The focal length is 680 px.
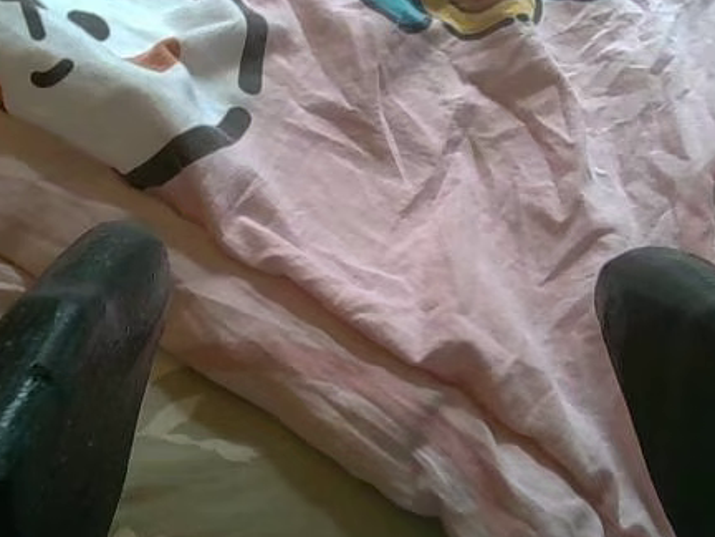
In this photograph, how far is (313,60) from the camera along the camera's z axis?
284mm

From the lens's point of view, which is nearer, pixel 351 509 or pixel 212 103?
pixel 351 509

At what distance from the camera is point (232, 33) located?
27.8cm

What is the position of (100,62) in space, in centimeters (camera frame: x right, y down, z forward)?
(-9.4, -7.5, 23.5)

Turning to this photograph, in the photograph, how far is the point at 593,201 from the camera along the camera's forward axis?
0.269 metres

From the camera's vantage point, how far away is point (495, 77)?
299 mm

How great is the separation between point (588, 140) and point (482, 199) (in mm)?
54

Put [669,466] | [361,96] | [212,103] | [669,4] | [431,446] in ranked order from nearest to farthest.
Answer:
[669,466], [431,446], [212,103], [361,96], [669,4]

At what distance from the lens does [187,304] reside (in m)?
0.231

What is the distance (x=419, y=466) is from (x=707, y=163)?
167mm

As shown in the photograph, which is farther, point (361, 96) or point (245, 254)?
point (361, 96)

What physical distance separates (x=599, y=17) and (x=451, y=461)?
0.223m

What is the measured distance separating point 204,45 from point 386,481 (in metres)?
0.185

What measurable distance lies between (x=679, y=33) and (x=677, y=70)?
0.025 meters

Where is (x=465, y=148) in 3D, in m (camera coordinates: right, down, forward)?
(0.046, -0.052, 0.286)

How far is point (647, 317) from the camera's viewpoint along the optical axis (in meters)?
0.086

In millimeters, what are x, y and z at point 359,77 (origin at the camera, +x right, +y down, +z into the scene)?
(1, -84, 287)

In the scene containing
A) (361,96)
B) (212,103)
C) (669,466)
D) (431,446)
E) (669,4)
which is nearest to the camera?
(669,466)

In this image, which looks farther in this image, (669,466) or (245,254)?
(245,254)

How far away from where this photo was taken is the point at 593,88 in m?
0.295

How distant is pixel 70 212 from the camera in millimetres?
235

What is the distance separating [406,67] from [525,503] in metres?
0.185

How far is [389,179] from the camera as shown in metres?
0.273
